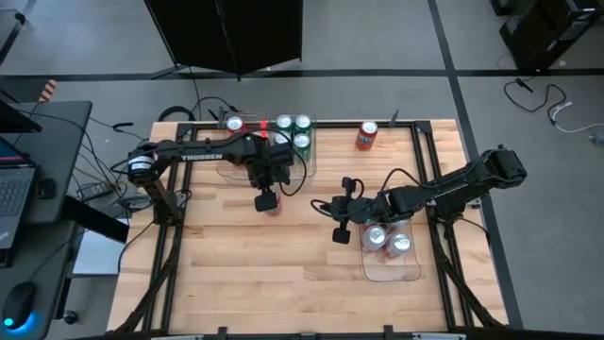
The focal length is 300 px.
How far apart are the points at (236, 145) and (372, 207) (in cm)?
35.1
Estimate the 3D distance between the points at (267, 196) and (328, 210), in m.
0.18
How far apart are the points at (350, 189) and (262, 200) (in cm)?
24.8
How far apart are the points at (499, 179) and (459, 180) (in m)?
0.08
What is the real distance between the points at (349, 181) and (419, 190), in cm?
19.4
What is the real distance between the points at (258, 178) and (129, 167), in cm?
30.7
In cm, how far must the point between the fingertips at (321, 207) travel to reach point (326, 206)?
2.5
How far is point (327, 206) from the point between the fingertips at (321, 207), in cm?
3.3
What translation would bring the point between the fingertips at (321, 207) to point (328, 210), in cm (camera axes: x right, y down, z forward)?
2.0, 0.4, -3.4
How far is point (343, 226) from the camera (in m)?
0.84
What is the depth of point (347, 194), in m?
0.86
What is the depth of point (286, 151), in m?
0.78
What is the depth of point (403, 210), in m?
0.73
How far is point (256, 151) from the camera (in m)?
0.72
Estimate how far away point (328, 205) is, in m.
0.88
